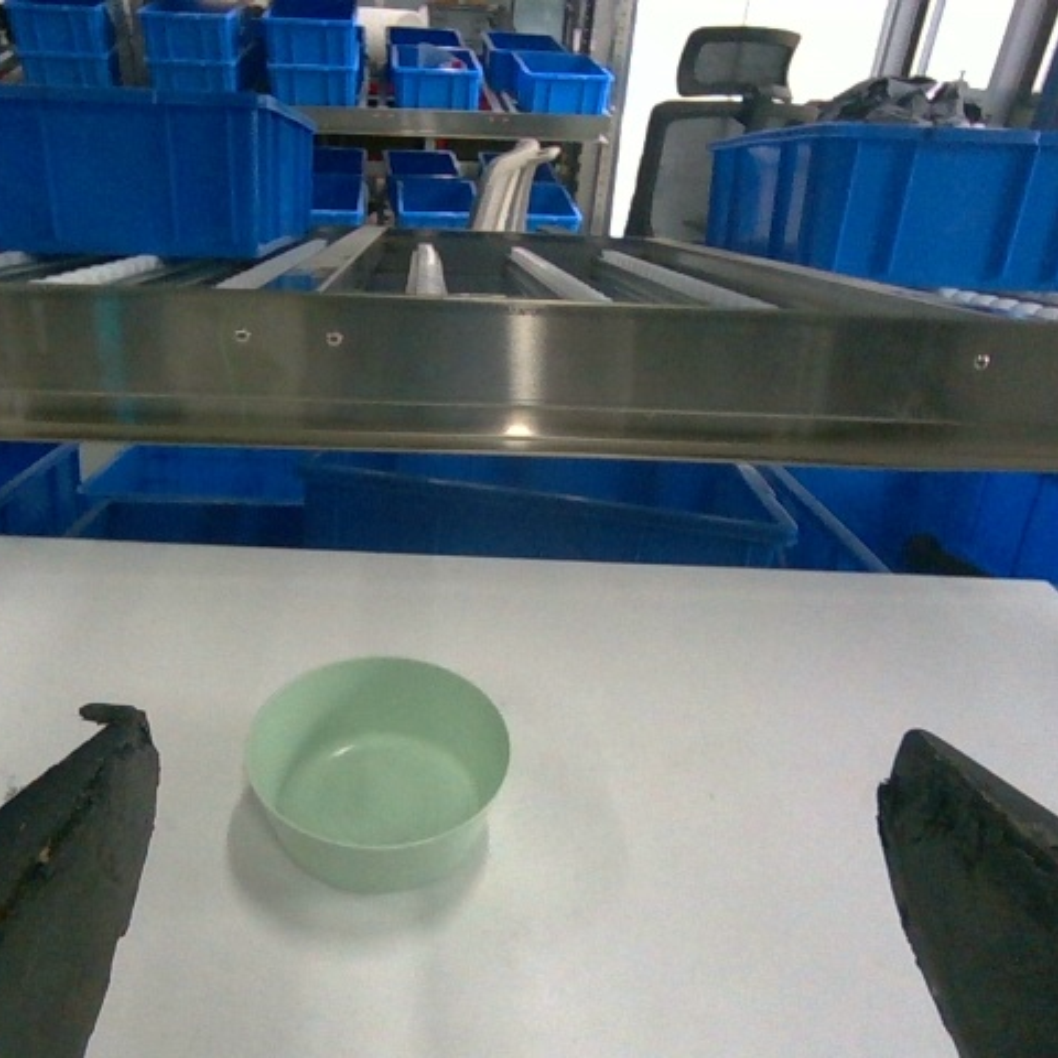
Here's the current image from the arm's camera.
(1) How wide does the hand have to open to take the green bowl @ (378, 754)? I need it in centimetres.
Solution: Approx. 11.8 centimetres
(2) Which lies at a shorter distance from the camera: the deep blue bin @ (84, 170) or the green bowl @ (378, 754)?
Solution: The green bowl
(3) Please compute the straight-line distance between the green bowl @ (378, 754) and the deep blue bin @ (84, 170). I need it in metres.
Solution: Approx. 0.793 metres
